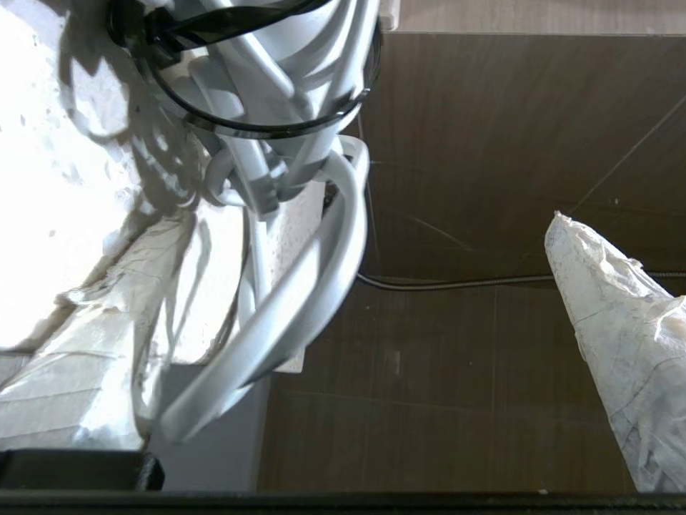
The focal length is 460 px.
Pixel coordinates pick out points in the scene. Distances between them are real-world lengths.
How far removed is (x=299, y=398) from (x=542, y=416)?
57.0 cm

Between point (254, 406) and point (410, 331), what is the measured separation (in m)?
0.41

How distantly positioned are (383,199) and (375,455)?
26.34 inches

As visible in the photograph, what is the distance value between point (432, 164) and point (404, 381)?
2.240ft

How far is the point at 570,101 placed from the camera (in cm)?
43.3

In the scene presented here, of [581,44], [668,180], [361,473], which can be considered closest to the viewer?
[581,44]

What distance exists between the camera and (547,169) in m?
0.56

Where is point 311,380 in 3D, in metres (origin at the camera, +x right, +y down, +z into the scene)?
(-0.080, 0.303, 1.134)

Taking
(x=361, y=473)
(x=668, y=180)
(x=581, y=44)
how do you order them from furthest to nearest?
(x=361, y=473) → (x=668, y=180) → (x=581, y=44)

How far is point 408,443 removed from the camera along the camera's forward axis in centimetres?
107.8

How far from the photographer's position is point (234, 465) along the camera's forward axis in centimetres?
95.8

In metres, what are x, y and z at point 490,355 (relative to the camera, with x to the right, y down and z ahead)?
(0.354, 0.236, 1.112)

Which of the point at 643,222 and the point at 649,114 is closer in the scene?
the point at 649,114

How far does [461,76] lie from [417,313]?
0.80 m

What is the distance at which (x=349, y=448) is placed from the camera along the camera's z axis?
108.2 centimetres

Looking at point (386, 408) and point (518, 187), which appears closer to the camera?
point (518, 187)

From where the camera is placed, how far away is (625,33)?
349 mm

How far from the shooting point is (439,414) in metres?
1.09

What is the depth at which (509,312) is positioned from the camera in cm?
113.0

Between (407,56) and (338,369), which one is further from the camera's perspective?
(338,369)

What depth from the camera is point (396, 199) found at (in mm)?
681

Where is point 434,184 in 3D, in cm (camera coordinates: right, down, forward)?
(12.3, -9.9, 62.9)

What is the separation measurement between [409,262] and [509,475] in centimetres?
54.0
